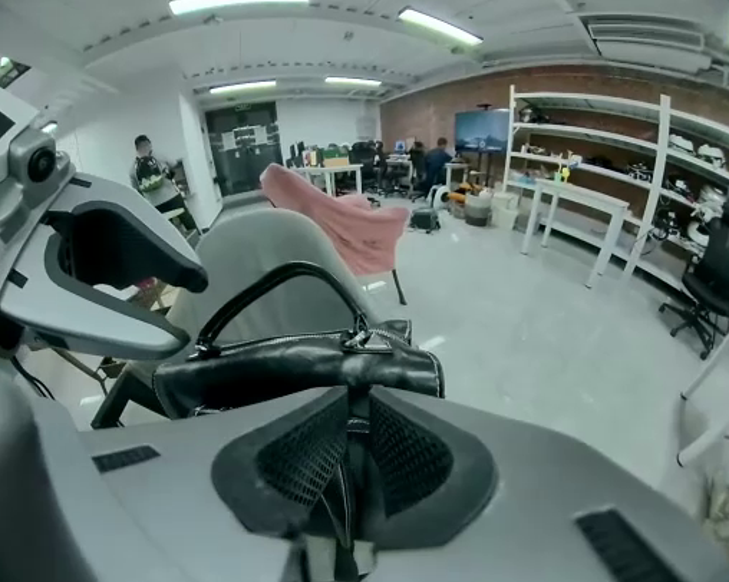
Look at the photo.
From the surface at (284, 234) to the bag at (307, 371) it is 0.31m.
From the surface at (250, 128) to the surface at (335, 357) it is 5.93m.
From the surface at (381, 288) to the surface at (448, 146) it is 3.96m.
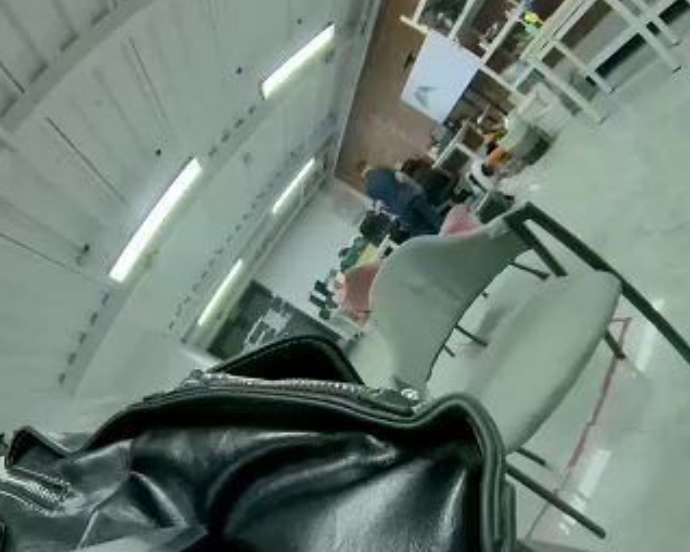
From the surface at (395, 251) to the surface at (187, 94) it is 2.71m.
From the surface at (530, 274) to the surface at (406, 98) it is 3.89m.
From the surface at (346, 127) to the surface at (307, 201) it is 1.41m.
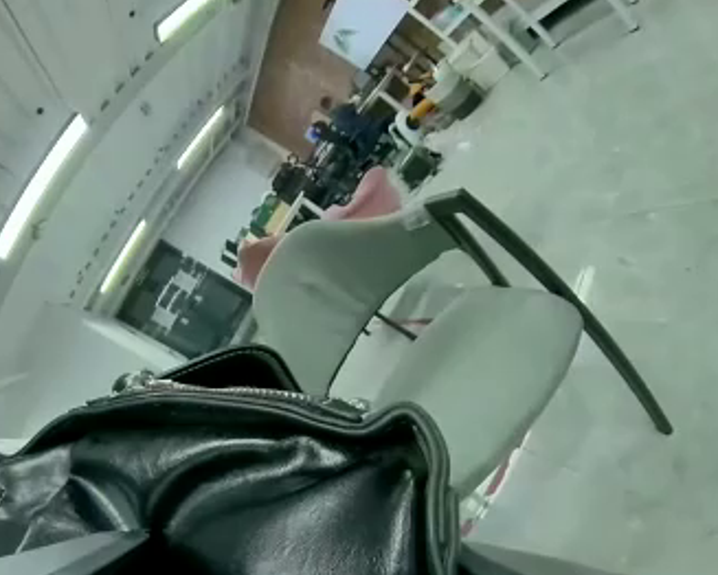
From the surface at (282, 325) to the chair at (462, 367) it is 0.39m.
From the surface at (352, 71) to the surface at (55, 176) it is 3.96m.
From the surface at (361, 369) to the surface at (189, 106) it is 4.59m.
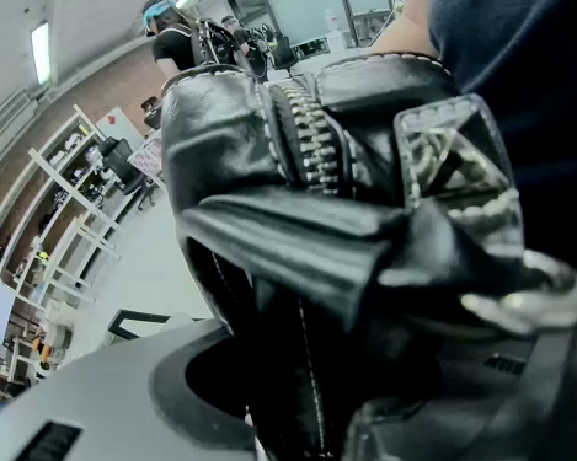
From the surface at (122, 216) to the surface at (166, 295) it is 2.58m.
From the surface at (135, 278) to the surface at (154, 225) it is 0.74m.
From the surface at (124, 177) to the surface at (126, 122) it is 1.19m.
